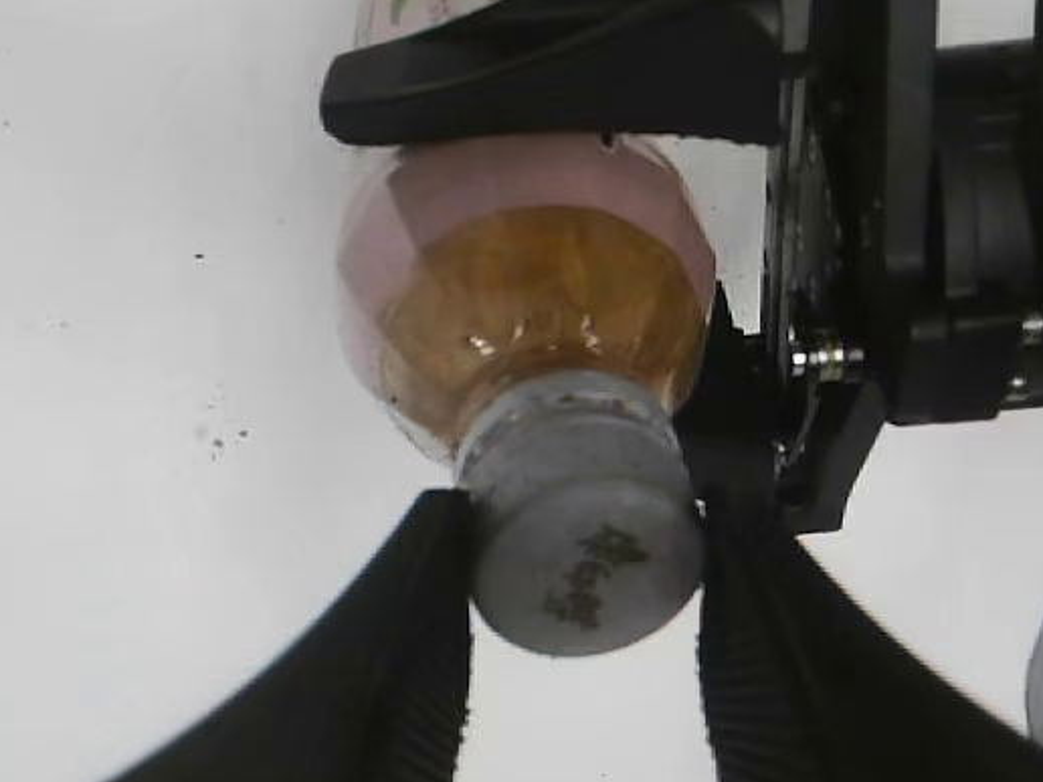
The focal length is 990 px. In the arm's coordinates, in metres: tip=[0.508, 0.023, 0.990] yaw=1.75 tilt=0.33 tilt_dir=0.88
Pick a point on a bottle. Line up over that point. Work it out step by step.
Bottle: at (526, 277)
Where the gripper would land: (591, 570)
Gap right in the image ≈ 0.000 m
Gap up in the image ≈ 0.017 m
Image right, in the arm's axes = (cos(yaw), sin(yaw)) = (cos(1.75), sin(1.75)) = (-0.178, 0.984)
Image up, in the arm's axes = (-sin(yaw), cos(yaw)) = (-0.984, -0.178)
Move = gap right × image right + gap up × image up = 0.000 × (-0.178, 0.984) + 0.017 × (-0.984, -0.178) = (-0.017, -0.003) m
Target = tip + move = (0.508, 0.023) + (-0.017, -0.003) = (0.491, 0.020) m
Distance to move = √((-0.017)² + (-0.003)²) = 0.017 m
Lined up before the move (within 0.02 m)? 0.017 < 0.02, so yes
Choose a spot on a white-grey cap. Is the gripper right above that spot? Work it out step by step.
White-grey cap: at (571, 469)
Where the gripper would land: (591, 570)
Gap right in the image ≈ -0.002 m
Gap up in the image ≈ 0.017 m
Image right, in the arm's axes = (cos(yaw), sin(yaw)) = (cos(1.75), sin(1.75)) = (-0.178, 0.984)
Image up, in the arm's axes = (-sin(yaw), cos(yaw)) = (-0.984, -0.178)
Move = gap right × image right + gap up × image up = -0.002 × (-0.178, 0.984) + 0.017 × (-0.984, -0.178) = (-0.016, -0.005) m
Target = tip + move = (0.508, 0.023) + (-0.016, -0.005) = (0.492, 0.018) m
Distance to move = √((-0.016)² + (-0.005)²) = 0.017 m
Lined up (within 0.02 m)? 0.017 < 0.02, so yes
